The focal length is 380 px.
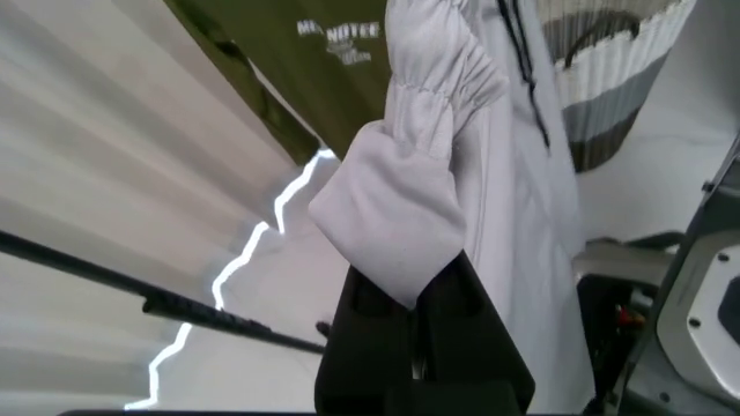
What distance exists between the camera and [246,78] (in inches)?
27.14

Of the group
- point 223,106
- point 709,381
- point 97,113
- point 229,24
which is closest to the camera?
point 709,381

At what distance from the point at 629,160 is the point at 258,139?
1232mm

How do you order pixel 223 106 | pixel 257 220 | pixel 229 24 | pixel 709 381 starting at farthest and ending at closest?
pixel 257 220 > pixel 223 106 > pixel 229 24 > pixel 709 381

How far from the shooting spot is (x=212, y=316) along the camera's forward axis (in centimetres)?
64.7

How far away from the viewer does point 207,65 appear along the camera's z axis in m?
1.18

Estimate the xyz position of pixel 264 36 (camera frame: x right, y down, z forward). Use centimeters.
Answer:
(-17.0, -29.1, 61.9)

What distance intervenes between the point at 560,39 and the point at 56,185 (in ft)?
4.89

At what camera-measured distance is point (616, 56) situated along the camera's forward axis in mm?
787

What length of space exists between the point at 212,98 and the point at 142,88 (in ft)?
0.69

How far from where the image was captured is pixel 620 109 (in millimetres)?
939

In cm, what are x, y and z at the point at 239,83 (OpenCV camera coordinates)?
(-23.6, -23.8, 69.4)

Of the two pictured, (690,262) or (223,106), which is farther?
(223,106)

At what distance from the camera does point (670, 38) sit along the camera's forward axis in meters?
0.82

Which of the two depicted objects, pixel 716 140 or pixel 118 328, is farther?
pixel 118 328

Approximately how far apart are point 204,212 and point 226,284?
1.117ft

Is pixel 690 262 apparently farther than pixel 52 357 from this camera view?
No

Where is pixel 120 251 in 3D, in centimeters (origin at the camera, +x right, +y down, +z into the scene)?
(-80.5, 13.0, 121.8)

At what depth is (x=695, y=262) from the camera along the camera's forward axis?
1.021ft

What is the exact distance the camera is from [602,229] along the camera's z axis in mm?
1041

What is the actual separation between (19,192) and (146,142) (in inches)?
12.99

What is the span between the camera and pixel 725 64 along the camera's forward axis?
1.11 metres

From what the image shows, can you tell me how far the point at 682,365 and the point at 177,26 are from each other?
129.0cm
